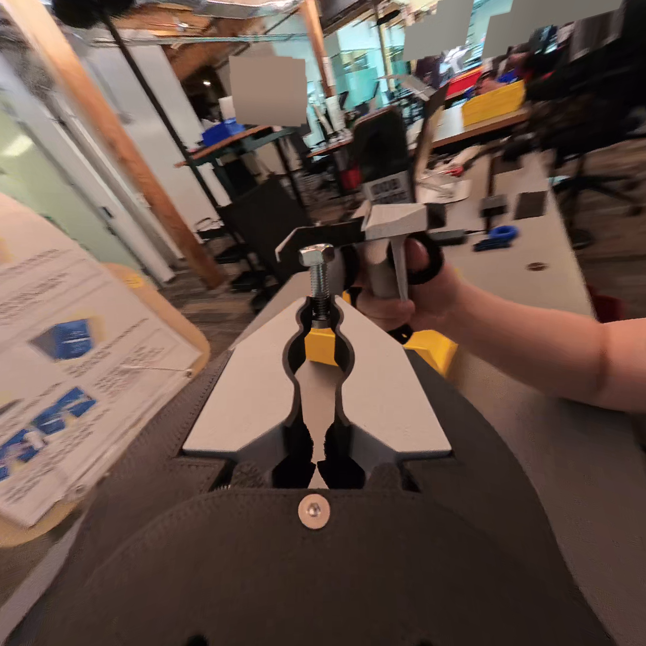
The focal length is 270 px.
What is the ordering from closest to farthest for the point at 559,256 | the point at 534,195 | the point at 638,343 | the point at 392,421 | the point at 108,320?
the point at 392,421 → the point at 638,343 → the point at 108,320 → the point at 559,256 → the point at 534,195

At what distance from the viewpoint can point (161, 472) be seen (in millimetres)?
60

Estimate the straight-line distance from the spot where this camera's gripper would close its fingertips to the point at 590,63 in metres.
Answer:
1.98

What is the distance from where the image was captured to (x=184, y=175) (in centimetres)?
481.8

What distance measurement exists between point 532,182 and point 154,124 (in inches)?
220.38

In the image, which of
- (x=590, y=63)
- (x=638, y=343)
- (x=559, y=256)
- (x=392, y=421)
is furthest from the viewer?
(x=590, y=63)

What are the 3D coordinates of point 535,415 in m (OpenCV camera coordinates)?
(0.282, 0.123, 0.360)

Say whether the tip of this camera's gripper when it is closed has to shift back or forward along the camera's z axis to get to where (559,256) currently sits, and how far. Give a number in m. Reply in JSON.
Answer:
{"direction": "forward", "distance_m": 0.429}

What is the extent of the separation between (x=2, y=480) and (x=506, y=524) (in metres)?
0.50

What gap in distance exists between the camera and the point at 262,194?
3.751 feet

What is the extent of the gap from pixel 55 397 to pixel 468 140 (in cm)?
205.4

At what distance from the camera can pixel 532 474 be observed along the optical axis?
1.027 ft

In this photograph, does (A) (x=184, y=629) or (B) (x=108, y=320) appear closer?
(A) (x=184, y=629)

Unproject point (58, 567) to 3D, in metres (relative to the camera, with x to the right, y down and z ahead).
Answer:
(-0.417, 0.384, 0.426)

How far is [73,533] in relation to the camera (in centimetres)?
46.3

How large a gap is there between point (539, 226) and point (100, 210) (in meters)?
4.41

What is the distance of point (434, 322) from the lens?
0.29 meters

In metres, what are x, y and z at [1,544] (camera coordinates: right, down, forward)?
(-0.360, 0.247, 0.303)

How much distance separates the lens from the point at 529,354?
32.1 centimetres

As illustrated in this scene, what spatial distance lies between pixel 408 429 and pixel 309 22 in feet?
23.62

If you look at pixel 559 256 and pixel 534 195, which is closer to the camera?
pixel 559 256

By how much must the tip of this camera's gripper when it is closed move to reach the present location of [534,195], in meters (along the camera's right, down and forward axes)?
(0.690, -0.402, 0.730)

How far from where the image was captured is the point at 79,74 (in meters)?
2.12

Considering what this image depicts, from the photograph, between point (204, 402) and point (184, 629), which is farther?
point (204, 402)

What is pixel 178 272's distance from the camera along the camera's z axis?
439.8 centimetres

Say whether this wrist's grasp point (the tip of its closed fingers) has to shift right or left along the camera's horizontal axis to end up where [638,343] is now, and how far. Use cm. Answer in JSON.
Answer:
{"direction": "right", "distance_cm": 33.6}

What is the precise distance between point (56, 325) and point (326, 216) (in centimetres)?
391.1
